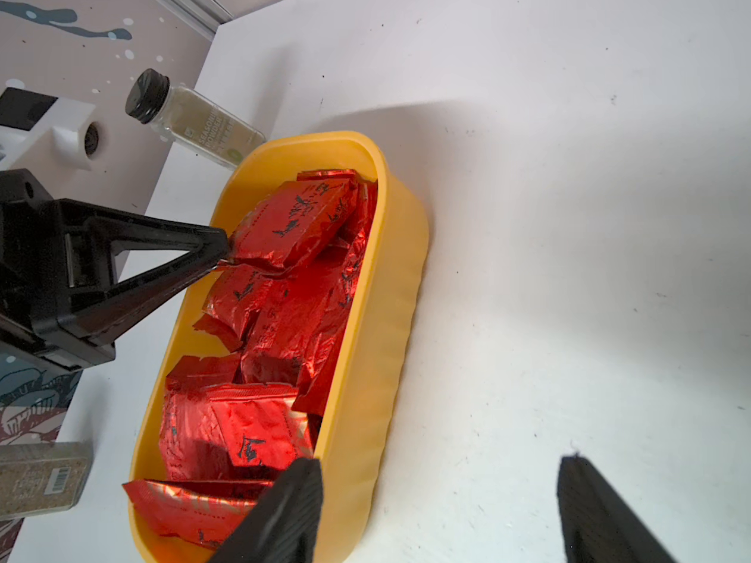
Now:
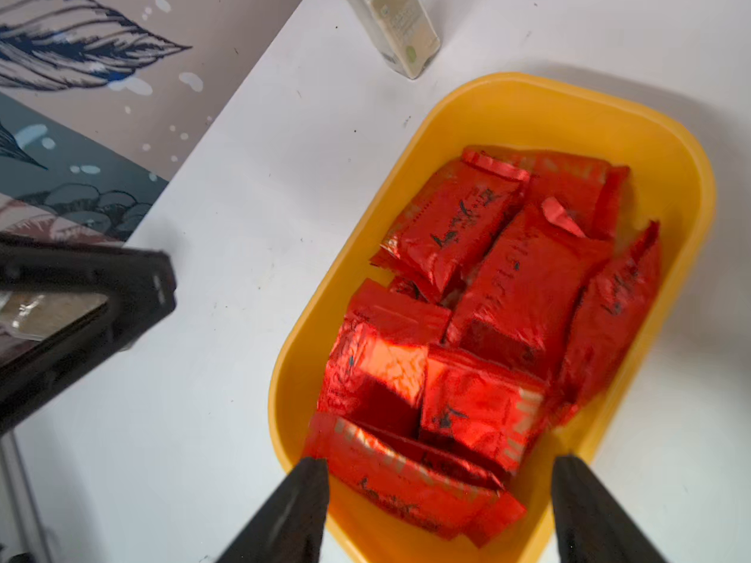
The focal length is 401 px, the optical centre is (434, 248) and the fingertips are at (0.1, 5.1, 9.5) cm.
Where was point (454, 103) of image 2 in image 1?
[236, 181]
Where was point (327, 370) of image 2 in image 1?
[161, 448]
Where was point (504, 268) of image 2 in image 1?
[277, 298]
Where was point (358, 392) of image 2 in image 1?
[188, 457]
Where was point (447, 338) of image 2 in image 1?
[241, 377]
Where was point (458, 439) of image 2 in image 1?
[266, 464]
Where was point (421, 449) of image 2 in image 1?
[230, 485]
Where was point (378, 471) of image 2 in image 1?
[198, 518]
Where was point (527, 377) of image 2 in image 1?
[282, 386]
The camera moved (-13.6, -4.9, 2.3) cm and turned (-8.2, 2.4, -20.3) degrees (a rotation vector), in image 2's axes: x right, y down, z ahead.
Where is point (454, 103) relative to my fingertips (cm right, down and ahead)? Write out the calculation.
Match in image 1: (236, 181)
Lens distortion: small
Corrected for the turn = (236, 181) rotated by (8.2, -2.4, 20.3) degrees = (254, 46)
Disparity in x = 254 - 454 = -200 px
Pixels from centre = 254 - 434 = -180 px
Depth = (focal length * move right - pixels from centre * move ahead) / disparity = (401 * (-13.6) - (-180) * 2.3) / (-200) = (-5453.6 - (-414)) / (-200) = -5039.6 / (-200) = 25.2 cm
Right of the camera: about 1.3 cm
Down from the camera: about -8.5 cm
Offset = (right, down, depth) - fingertips = (1.3, -8.5, 25.2) - (0.1, 5.1, 9.5) = (1.2, -13.6, 15.7) cm
Is that point where the fingertips would close? no
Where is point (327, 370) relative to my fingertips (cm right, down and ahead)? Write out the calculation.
Match in image 1: (161, 448)
Lens distortion: small
Corrected for the turn = (161, 448) rotated by (8.2, -2.4, 20.3) degrees = (105, 281)
Disparity in x = 105 - 327 = -222 px
Pixels from centre = 105 - 434 = -329 px
Depth = (focal length * move right - pixels from centre * move ahead) / disparity = (401 * (-13.6) - (-329) * 2.3) / (-222) = (-5453.6 - (-756.7)) / (-222) = -4696.9 / (-222) = 21.2 cm
Right of the camera: about -5.7 cm
Down from the camera: about 6.0 cm
Offset = (right, down, depth) - fingertips = (-5.7, 6.0, 21.2) - (0.1, 5.1, 9.5) = (-5.8, 0.9, 11.7) cm
Is that point where the fingertips would close? no
